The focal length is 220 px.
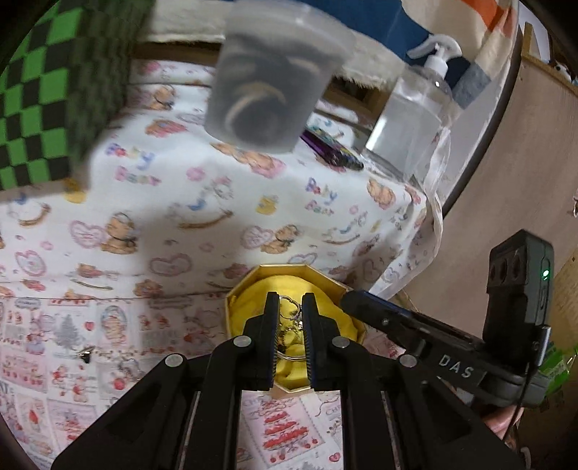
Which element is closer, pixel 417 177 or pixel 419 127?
pixel 419 127

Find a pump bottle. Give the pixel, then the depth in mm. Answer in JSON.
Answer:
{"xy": [415, 112], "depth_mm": 188}

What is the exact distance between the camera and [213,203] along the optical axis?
0.136 metres

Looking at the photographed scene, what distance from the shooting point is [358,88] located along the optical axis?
0.259 metres

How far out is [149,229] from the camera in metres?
0.125

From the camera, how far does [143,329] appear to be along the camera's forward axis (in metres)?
0.151

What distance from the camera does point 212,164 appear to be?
4.60 inches

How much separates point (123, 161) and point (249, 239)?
0.113 metres

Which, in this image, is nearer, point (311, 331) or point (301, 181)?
point (311, 331)

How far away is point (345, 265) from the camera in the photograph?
26.4cm

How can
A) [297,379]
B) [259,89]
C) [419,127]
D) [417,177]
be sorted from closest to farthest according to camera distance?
[259,89], [297,379], [419,127], [417,177]

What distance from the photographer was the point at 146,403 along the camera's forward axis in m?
0.044

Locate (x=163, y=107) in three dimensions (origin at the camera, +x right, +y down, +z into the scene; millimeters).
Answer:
(-113, -123, 152)

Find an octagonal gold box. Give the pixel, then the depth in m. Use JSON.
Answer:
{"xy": [303, 275], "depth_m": 0.225}

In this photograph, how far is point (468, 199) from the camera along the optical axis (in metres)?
0.242

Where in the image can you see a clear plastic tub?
(278, 80)

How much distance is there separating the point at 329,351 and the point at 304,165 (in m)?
0.121

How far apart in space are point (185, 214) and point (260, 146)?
67mm

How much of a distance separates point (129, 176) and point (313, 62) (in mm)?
127

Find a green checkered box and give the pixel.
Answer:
(43, 101)

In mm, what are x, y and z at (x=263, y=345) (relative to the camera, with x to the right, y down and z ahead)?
(-9, 39, 76)

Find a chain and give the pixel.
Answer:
(291,311)
